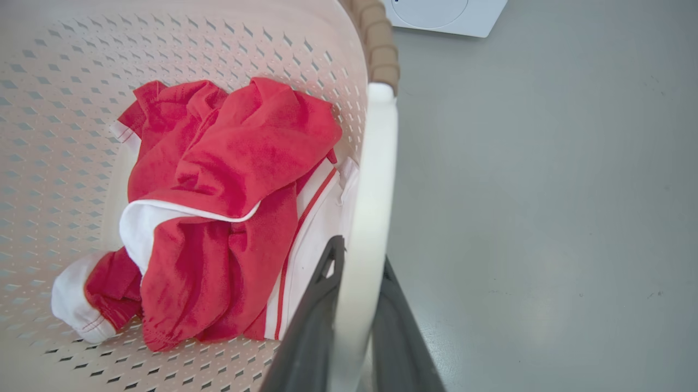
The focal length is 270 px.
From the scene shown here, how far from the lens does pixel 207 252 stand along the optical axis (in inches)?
6.07

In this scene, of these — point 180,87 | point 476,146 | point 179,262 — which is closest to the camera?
point 179,262

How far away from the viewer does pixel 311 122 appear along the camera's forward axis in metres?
0.173

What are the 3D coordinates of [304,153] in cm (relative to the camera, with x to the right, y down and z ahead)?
(-2.6, -2.6, 16.1)

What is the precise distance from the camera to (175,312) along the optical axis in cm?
15.2

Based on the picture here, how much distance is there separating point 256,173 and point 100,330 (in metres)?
0.144

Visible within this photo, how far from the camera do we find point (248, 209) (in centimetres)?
14.6

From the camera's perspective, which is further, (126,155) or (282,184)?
(126,155)

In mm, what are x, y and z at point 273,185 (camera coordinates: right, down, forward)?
(-42, -6, 150)

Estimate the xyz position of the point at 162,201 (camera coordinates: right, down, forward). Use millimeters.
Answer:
(-97, 2, 138)

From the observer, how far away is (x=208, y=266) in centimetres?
15.5

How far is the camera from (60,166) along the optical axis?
0.206 m

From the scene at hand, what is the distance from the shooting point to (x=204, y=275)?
0.157 metres

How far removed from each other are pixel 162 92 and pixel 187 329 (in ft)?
0.573

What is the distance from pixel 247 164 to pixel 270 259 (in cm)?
5.9

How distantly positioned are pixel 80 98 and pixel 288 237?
0.657 ft

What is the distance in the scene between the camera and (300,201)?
0.564ft

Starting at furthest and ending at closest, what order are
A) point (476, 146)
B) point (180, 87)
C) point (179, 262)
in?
point (476, 146) > point (180, 87) > point (179, 262)

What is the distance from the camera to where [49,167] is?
0.199 meters

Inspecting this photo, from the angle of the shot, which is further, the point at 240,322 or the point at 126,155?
the point at 126,155

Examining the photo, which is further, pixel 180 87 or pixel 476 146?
pixel 476 146

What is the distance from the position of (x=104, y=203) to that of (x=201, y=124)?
0.129 meters

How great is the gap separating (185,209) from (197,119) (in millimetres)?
94
